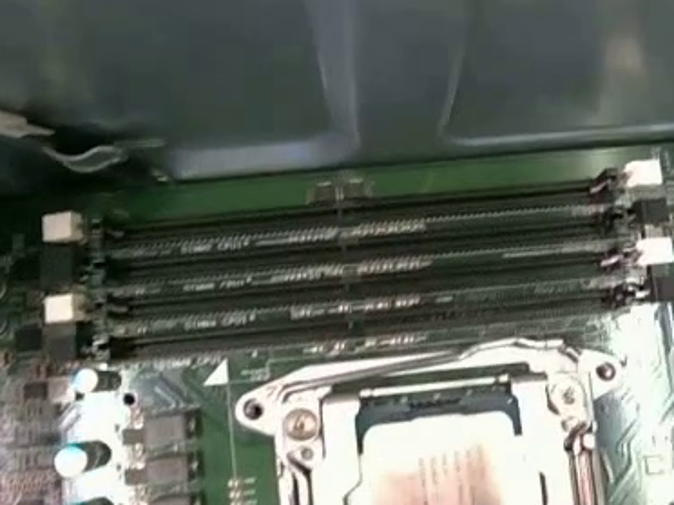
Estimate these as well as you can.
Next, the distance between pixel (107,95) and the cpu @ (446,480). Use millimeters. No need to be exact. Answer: 118
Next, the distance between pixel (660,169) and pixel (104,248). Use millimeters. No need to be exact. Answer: 145
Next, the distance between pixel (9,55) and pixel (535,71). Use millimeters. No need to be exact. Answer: 102
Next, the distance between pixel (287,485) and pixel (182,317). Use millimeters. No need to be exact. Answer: 52
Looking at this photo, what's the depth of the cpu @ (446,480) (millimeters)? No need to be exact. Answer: 176
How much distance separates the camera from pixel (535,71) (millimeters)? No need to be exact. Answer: 152
